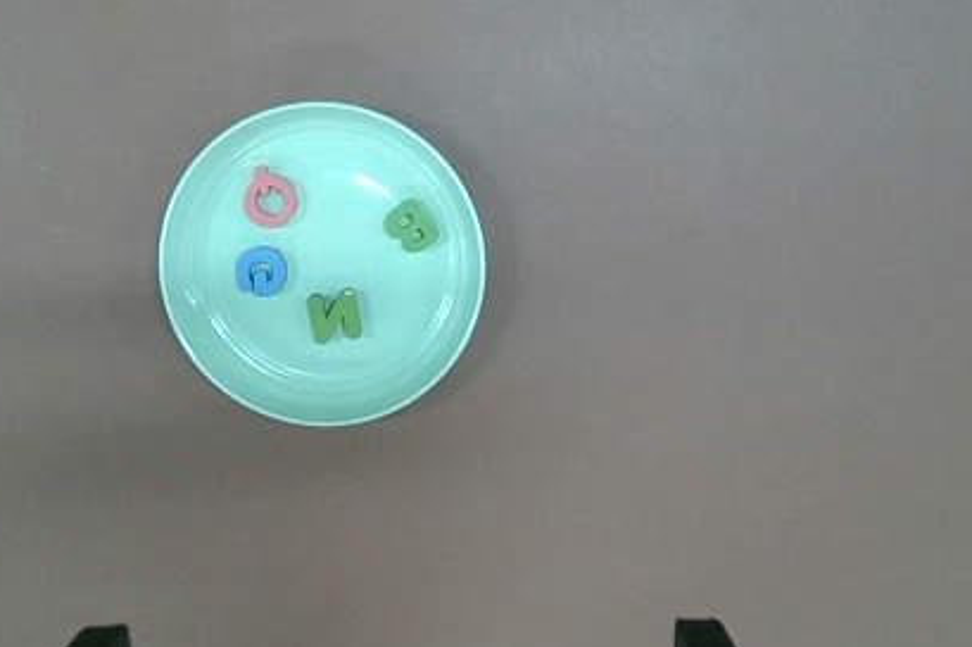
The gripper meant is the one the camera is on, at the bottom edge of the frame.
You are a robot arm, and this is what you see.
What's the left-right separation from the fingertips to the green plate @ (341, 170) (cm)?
Left: 6.1 centimetres
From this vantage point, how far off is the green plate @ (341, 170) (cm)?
Roughly 57.1 centimetres
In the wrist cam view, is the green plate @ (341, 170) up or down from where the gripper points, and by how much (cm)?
Up: 9.4 centimetres
